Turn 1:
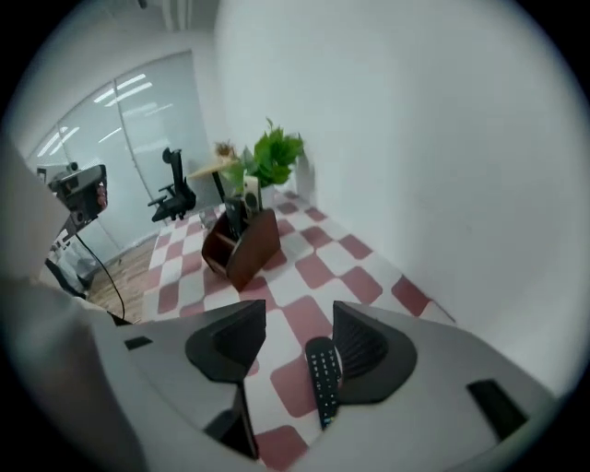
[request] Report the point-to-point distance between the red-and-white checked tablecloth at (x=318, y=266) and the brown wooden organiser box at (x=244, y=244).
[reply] 173 mm
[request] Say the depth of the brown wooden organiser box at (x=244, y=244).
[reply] 251 mm
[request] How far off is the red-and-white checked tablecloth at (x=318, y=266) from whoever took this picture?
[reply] 321 mm
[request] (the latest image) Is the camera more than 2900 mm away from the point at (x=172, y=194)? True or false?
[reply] false
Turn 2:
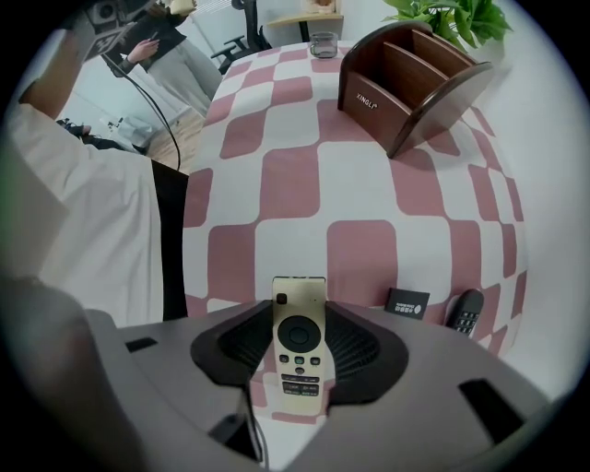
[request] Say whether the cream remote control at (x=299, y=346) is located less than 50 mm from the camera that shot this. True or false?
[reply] false
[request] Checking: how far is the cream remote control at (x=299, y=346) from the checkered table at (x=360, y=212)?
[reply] 134 mm
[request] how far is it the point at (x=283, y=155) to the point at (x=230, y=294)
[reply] 175 mm
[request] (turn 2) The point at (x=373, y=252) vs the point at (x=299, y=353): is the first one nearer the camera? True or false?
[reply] false
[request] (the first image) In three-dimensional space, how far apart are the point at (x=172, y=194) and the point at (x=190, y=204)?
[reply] 456 mm
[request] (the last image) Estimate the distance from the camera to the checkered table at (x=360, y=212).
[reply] 132 mm
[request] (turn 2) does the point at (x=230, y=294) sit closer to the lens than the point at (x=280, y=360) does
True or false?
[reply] false
